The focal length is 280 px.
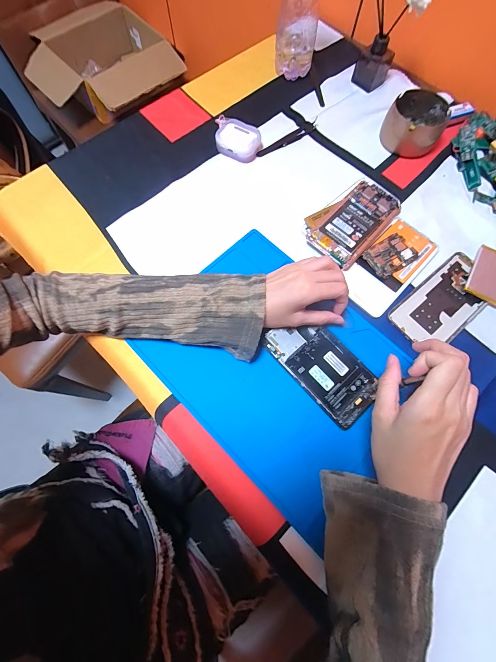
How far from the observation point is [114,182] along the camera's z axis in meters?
0.429

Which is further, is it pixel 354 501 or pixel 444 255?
pixel 444 255

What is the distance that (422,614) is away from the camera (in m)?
0.212

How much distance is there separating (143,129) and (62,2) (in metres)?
0.934

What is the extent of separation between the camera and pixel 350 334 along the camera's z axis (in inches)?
13.86

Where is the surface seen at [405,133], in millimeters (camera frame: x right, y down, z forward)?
(242, -304, 437)

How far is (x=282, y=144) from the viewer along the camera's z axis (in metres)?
0.455

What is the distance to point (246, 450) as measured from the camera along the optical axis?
0.308m

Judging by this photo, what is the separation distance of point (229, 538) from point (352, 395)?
1.085 feet

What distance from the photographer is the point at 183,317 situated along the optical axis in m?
0.319

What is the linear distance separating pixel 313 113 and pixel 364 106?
8.6 cm

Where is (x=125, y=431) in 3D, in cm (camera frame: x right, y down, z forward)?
(-21.5, 17.7, 49.8)

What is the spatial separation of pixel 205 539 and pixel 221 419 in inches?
11.16

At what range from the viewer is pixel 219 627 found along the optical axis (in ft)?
1.357

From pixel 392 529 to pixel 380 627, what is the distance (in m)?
0.066

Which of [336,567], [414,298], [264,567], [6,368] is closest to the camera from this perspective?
[336,567]

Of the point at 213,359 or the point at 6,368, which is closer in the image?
the point at 213,359

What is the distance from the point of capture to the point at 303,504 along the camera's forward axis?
28.9cm

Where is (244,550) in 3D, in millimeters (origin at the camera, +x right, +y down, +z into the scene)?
(-5, 344, 445)

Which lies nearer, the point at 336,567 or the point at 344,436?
the point at 336,567

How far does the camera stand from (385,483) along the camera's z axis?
0.778 feet

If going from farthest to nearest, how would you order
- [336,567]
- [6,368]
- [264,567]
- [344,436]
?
1. [6,368]
2. [264,567]
3. [344,436]
4. [336,567]

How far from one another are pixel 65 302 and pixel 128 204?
18.5 cm
